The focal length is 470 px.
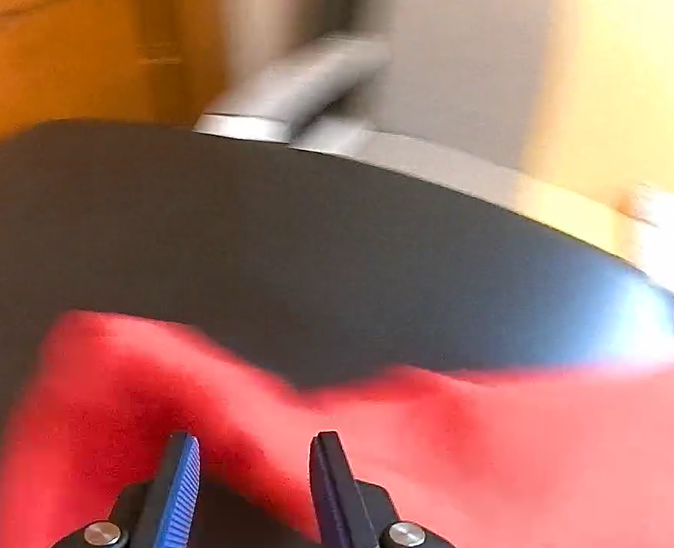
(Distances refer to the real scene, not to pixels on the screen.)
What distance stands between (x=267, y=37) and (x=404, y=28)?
19.05 inches

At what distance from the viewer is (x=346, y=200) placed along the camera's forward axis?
1.247 feet

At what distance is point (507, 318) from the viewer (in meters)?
0.304

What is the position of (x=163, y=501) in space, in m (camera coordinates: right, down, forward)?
(-0.034, 0.046, 0.080)

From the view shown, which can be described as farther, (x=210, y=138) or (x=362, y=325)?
(x=210, y=138)

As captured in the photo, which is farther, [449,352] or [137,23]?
[137,23]

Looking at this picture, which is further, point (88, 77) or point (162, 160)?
point (88, 77)

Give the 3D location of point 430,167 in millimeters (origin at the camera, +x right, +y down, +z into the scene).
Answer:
(169, -188, 800)

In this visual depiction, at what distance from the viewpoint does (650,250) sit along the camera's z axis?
0.613 m

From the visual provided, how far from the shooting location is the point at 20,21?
1.827 feet

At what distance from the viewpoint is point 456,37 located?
798 mm

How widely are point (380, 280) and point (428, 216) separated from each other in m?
0.088

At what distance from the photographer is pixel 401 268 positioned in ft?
1.074

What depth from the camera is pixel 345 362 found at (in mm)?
269

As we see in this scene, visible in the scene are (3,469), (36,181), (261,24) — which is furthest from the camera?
(261,24)

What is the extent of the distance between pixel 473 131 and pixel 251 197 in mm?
643

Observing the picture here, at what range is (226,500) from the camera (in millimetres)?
199

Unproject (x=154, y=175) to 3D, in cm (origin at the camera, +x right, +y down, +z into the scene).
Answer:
(-16.4, -9.3, 39.7)

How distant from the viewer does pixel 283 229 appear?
349 mm

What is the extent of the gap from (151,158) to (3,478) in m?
0.326

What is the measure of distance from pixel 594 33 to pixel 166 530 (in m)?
0.932

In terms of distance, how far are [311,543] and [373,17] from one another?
0.928 m

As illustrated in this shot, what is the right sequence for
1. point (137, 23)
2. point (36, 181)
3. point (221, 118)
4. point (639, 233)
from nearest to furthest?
point (36, 181), point (221, 118), point (639, 233), point (137, 23)
